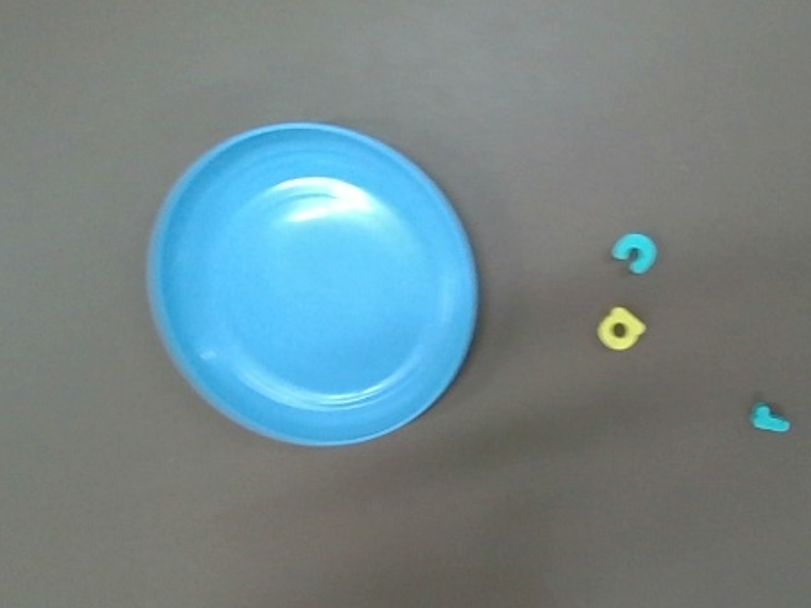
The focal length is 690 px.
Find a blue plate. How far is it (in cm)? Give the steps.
Location: (311, 274)
Edges: (149, 284), (476, 284)
Apparent size = 476 - 149 = 327 px
Real size ~ 19.9 cm
Distance from the camera = focal length * real size / apparent size = 690 * 19.9 / 327 = 42.0 cm
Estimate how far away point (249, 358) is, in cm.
45.4
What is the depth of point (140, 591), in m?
0.51
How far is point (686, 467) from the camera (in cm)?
49.5
